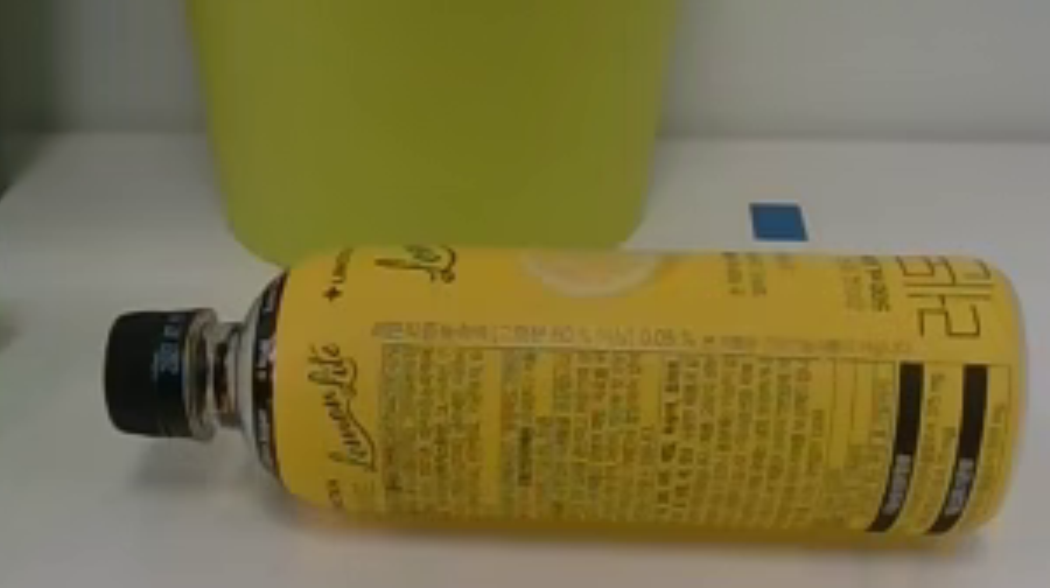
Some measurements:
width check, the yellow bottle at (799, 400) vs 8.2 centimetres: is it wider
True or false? false
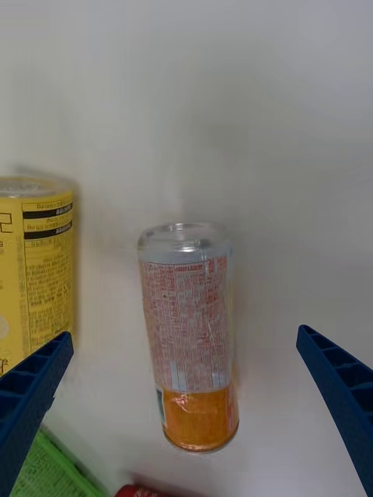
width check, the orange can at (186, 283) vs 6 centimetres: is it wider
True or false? false
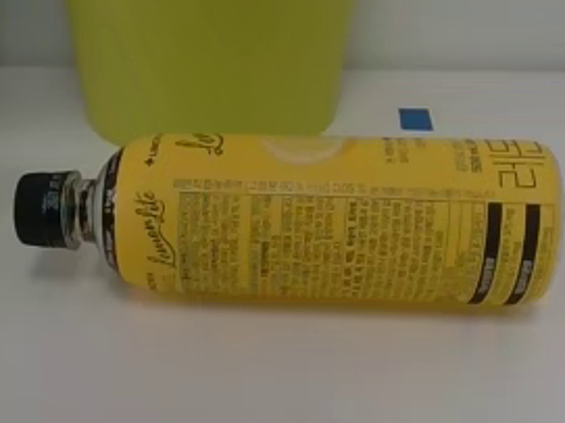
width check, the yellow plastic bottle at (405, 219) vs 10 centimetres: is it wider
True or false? false
